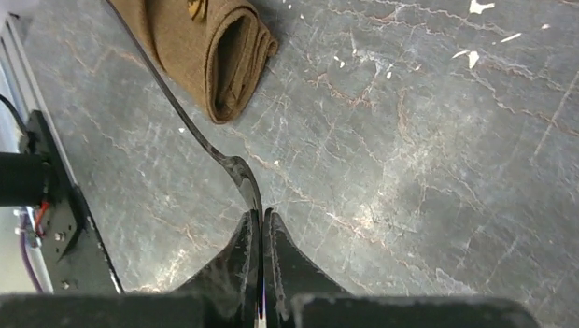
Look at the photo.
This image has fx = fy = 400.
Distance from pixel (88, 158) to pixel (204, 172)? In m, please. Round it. 0.19
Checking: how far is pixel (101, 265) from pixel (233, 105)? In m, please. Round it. 0.24
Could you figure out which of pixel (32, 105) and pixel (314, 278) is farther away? pixel (32, 105)
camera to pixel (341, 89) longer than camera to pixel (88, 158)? No.
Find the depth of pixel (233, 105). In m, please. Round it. 0.28
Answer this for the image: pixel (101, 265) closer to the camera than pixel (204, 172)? No.
